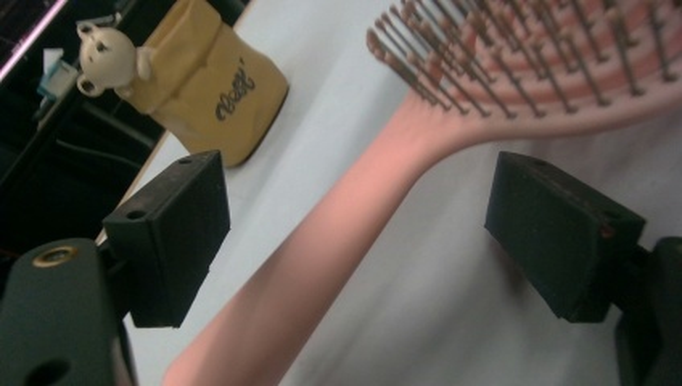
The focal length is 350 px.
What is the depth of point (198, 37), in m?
0.190
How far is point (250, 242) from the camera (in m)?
0.184
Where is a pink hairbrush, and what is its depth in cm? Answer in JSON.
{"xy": [536, 68], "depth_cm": 7.2}
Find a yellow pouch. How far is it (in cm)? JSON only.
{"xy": [211, 95], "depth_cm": 20.0}
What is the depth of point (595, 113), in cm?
6.5
